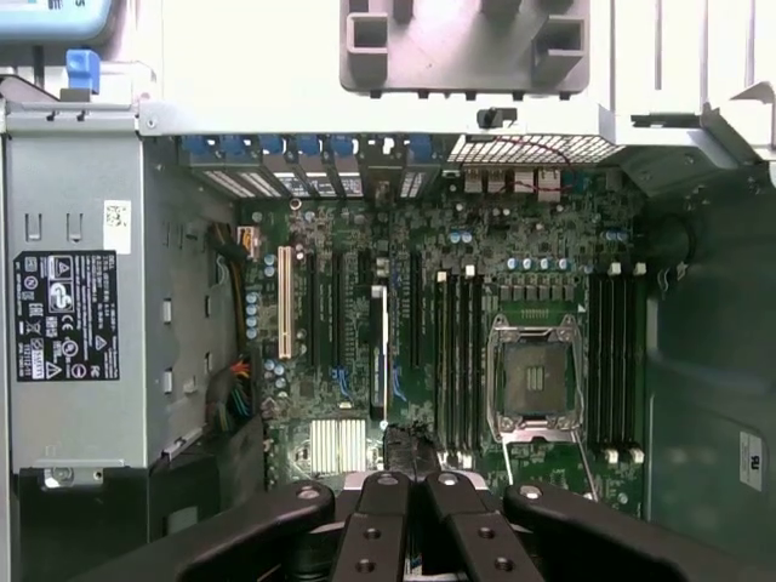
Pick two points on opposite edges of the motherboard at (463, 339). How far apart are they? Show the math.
Physical size ≈ 31.5 cm
Opposite edges: (247, 336), (641, 342)
Apparent size = √((641 − 247)² + (342 − 336)²) = 394 px
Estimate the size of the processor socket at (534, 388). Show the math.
Physical size ≈ 8.8 cm
Opposite edges: (534, 326), (534, 438)
Apparent size = 438 − 326 = 112 px
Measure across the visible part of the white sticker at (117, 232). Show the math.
Physical size ≈ 2.6 cm
Opposite edges: (117, 200), (117, 252)
Apparent size = 252 − 200 = 52 px
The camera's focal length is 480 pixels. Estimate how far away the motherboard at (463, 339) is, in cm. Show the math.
Depth = focal length × physical size / apparent size = 480 × 31.5 / 394 = 38.4 cm
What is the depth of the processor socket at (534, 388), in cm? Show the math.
Depth = focal length × physical size / apparent size = 480 × 8.8 / 112 = 37.7 cm
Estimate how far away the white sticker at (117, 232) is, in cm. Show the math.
Depth = focal length × physical size / apparent size = 480 × 2.6 / 52 = 24.0 cm
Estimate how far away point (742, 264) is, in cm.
27.5
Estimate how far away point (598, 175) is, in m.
0.37
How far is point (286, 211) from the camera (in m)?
0.38
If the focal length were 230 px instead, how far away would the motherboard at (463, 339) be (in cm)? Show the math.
Depth = focal length × physical size / apparent size = 230 × 31.5 / 394 = 18.4 cm
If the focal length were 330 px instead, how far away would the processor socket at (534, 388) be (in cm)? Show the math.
Depth = focal length × physical size / apparent size = 330 × 8.8 / 112 = 25.9 cm
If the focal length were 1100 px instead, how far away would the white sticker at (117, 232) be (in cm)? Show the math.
Depth = focal length × physical size / apparent size = 1100 × 2.6 / 52 = 55.0 cm
